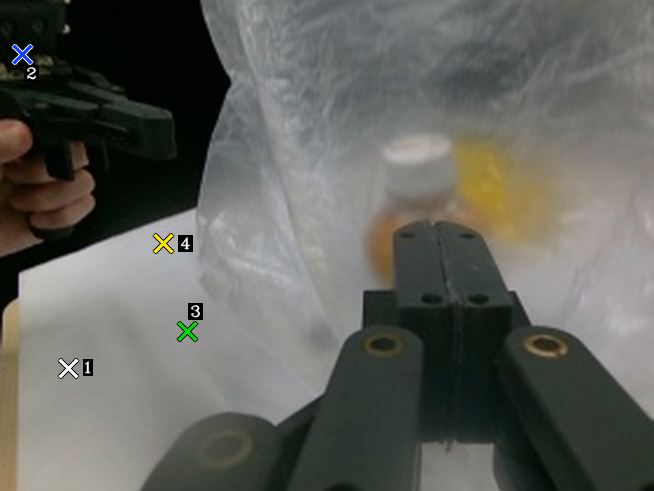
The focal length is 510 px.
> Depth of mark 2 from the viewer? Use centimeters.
It's roughly 30.3cm from the lens.
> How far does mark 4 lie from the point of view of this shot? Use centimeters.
About 57.0cm from the camera.
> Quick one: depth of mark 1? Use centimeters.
42.4cm from the camera.
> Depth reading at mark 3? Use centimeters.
Somewhere near 42.8cm.
